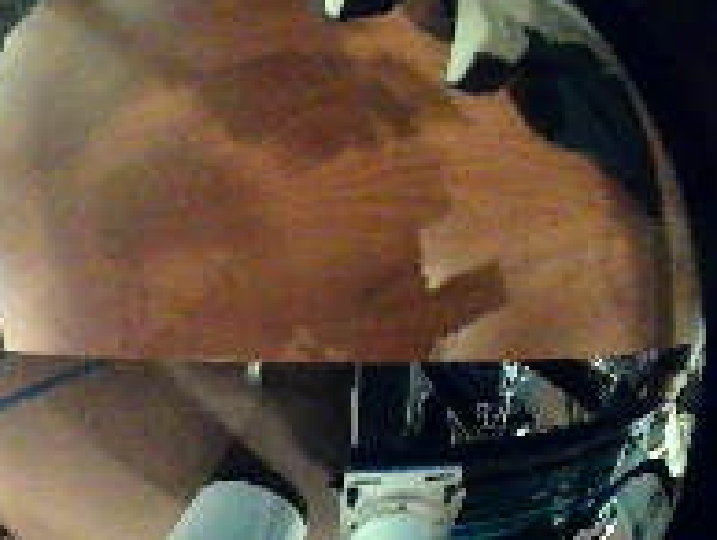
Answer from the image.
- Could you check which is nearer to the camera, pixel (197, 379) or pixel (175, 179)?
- Pixel (175, 179)
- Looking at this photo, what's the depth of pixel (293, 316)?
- Roughly 195 mm
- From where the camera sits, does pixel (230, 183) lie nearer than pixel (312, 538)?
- Yes
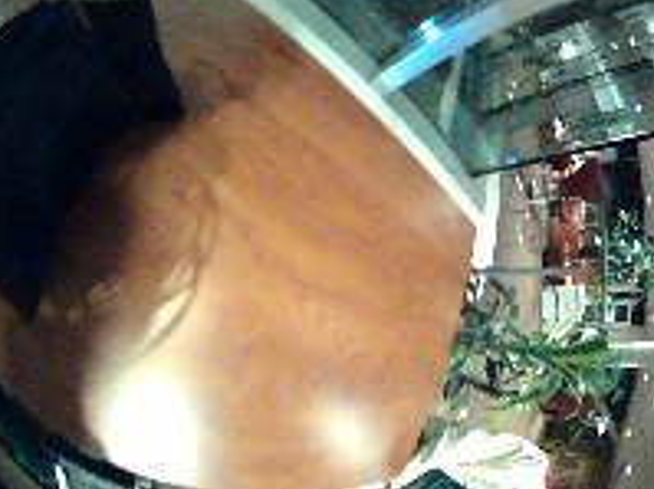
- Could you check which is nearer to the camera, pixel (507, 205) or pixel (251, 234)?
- Pixel (251, 234)
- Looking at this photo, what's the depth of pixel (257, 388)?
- Roughly 275 mm
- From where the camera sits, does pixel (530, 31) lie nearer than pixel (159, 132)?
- No
